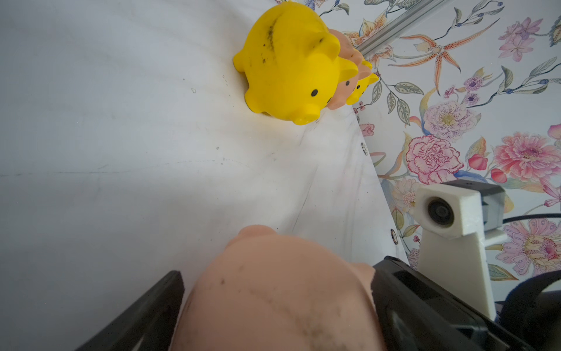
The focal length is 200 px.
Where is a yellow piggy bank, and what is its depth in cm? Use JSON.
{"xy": [294, 68], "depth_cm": 17.9}
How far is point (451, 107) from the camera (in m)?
0.584
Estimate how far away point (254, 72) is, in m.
0.203
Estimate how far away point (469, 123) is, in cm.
56.1
